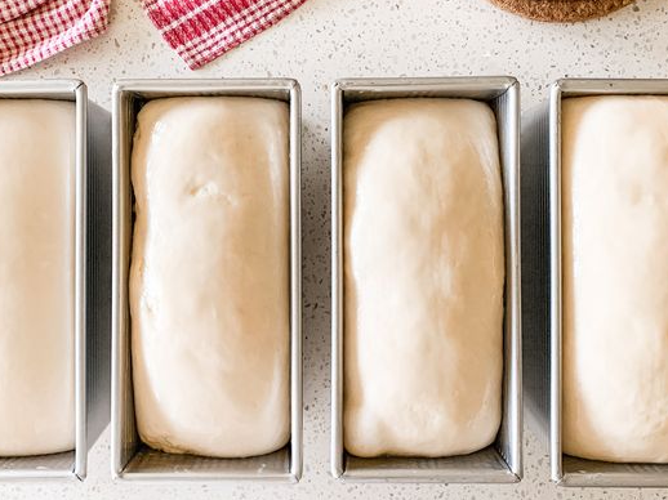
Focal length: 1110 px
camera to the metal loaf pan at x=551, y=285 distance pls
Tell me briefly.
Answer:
68.9 centimeters or so.
